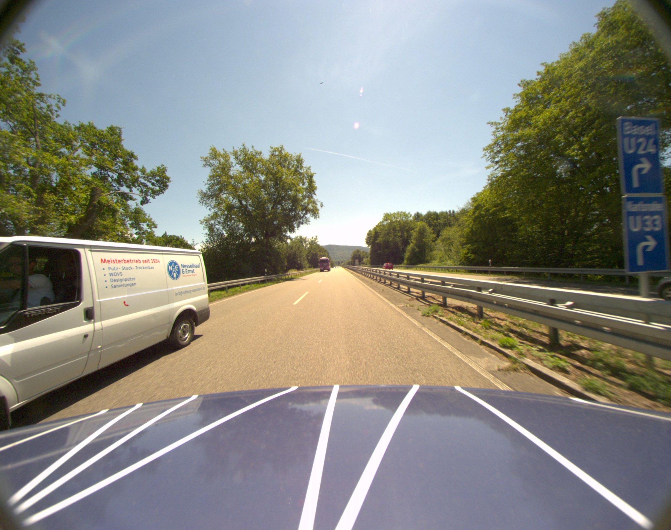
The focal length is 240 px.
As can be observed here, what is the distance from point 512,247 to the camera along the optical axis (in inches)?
818

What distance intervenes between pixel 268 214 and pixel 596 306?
79.6 ft

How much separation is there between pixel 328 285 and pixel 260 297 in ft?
23.3

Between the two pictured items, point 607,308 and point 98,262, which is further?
point 607,308

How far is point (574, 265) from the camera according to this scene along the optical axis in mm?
18108

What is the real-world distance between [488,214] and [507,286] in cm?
1421

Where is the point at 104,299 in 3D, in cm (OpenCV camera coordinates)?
(-304, 42, 309)

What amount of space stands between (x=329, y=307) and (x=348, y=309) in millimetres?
895

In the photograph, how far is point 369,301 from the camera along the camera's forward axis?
1021 centimetres

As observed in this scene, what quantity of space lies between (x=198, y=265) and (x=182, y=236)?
59.4 metres

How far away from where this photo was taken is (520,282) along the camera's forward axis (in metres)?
15.7

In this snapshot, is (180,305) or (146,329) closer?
(146,329)

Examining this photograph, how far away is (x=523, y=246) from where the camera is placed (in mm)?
20292

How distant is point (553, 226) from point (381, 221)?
5455cm

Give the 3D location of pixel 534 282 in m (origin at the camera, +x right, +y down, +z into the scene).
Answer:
(12.66, 0.96, 15.11)

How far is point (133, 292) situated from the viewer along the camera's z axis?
11.6ft

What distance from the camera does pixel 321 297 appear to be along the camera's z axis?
39.1ft

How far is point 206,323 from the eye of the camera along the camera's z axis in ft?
17.8

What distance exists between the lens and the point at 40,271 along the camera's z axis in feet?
8.00

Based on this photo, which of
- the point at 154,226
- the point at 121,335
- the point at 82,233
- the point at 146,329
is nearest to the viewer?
the point at 121,335

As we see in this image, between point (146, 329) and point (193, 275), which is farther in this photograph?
point (193, 275)

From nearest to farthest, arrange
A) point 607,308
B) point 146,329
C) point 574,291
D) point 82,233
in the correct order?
1. point 146,329
2. point 607,308
3. point 574,291
4. point 82,233

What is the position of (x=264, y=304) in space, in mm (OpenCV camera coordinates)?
(-3156, 1628, 10266)
